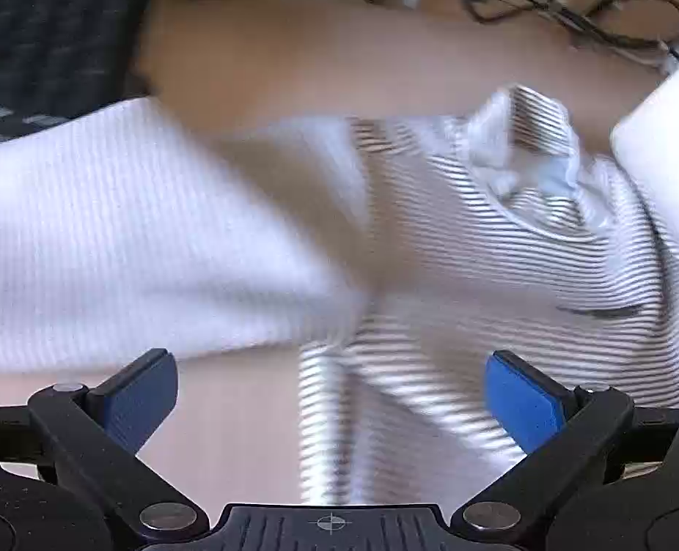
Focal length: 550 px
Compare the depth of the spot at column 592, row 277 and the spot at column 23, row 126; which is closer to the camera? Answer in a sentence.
That would be the spot at column 23, row 126.

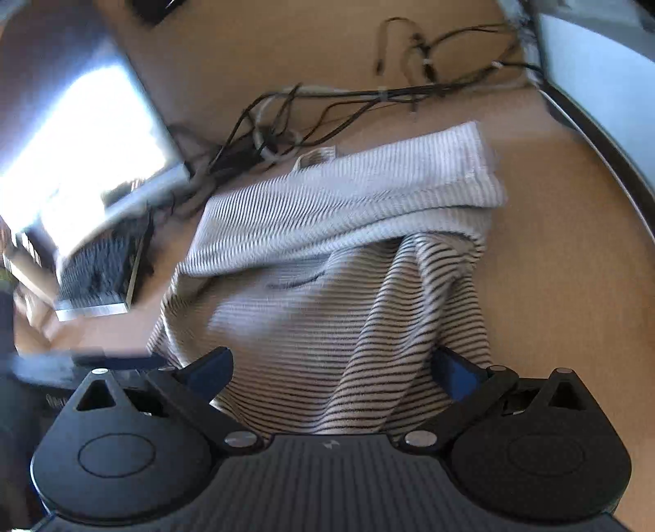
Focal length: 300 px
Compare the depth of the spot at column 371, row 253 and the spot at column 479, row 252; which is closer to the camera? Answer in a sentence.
That would be the spot at column 479, row 252.

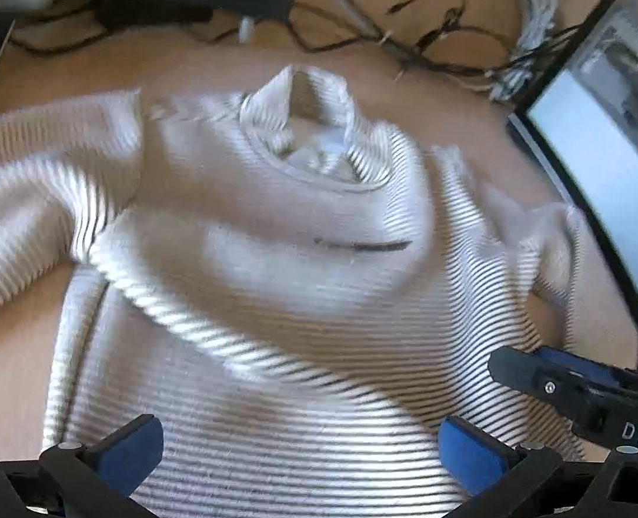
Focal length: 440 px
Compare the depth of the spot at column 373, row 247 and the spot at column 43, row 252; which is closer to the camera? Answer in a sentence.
That would be the spot at column 43, row 252.

